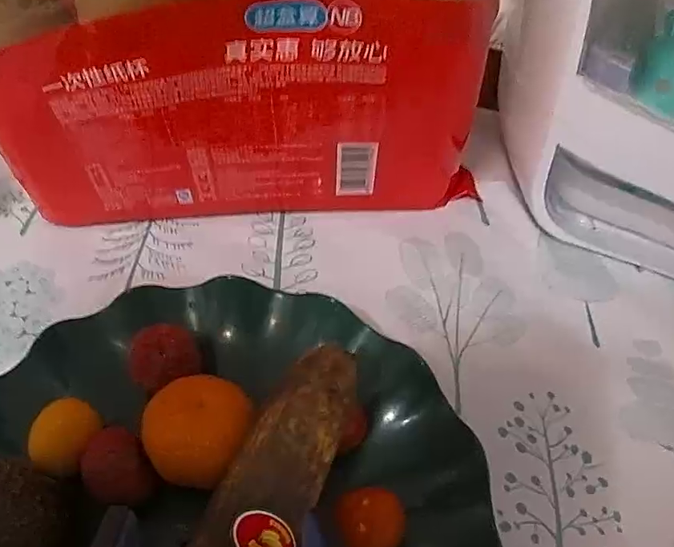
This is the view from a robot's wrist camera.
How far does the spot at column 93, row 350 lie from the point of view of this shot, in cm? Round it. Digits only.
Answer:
21
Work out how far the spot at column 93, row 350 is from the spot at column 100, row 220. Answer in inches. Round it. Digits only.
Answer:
5
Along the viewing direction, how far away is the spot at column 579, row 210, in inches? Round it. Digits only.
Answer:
12
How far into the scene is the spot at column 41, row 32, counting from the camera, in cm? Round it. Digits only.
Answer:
19
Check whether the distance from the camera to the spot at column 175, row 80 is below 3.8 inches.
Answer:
No
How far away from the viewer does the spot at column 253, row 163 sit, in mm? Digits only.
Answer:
267
